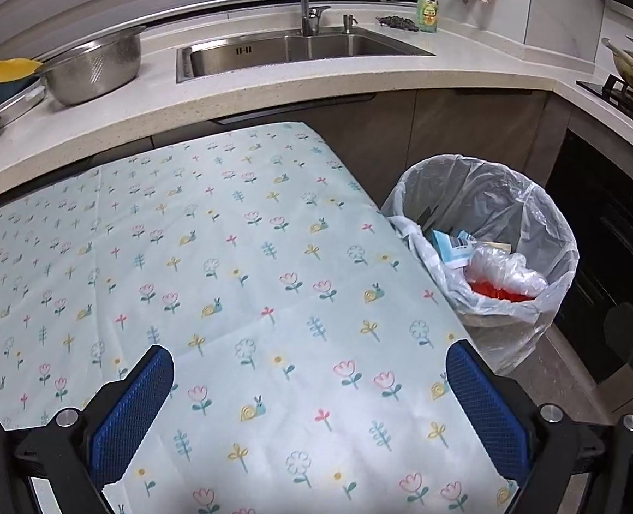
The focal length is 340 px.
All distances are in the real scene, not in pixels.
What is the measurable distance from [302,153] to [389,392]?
1.087ft

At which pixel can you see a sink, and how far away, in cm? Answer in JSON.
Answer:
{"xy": [300, 48], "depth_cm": 85.8}

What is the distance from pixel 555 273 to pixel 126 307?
0.48 meters

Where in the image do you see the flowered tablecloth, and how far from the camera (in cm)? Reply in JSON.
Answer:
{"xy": [197, 274], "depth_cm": 30.0}

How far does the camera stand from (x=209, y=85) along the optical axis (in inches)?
19.32

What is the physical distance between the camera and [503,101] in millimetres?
687

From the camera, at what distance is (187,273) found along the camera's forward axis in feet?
0.99

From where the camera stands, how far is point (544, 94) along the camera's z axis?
71.5cm

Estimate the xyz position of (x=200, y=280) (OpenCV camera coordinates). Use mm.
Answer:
(-106, 22, 294)

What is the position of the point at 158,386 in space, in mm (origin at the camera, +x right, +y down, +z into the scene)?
(-51, 43, 95)

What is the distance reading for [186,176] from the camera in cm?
41.4

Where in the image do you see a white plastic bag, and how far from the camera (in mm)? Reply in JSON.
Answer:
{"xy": [546, 214], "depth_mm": 380}

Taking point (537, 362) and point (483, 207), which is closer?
point (483, 207)

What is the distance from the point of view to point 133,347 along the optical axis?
24.6 centimetres

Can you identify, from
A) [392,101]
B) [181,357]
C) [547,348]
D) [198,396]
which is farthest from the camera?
[547,348]

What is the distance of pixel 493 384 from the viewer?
0.08 meters

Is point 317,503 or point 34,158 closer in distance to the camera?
point 317,503

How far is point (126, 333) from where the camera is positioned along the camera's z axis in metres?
0.26

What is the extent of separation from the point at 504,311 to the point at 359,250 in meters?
0.15

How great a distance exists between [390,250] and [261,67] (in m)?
0.45
